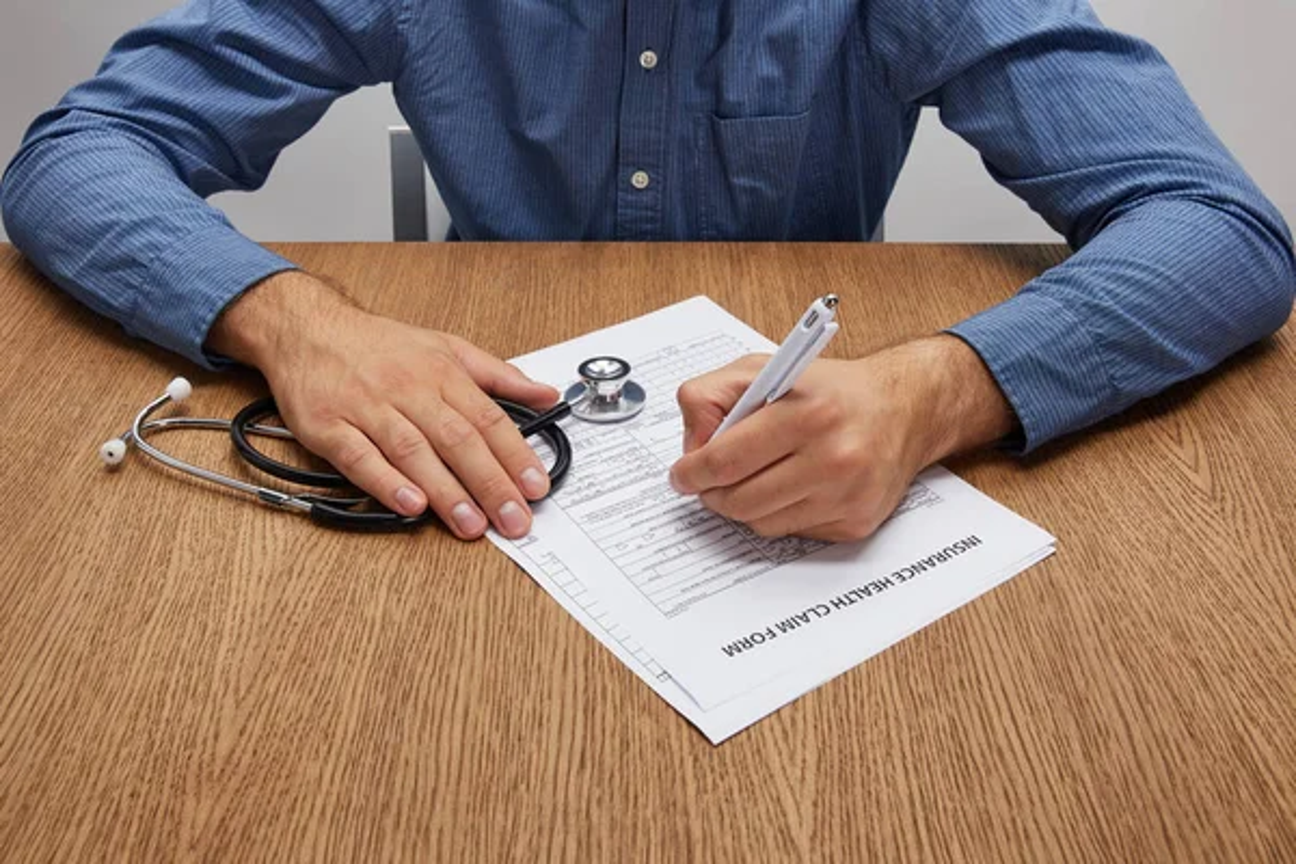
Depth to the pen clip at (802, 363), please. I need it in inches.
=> Roughly 35.9 inches.
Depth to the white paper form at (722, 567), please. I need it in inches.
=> Roughly 36.6 inches.
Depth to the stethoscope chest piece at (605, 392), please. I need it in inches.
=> Roughly 40.7 inches.
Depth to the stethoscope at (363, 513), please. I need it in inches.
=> Roughly 37.6 inches.
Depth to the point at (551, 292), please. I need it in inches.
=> Roughly 45.5 inches.
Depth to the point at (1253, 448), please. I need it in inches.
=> Roughly 40.3 inches.
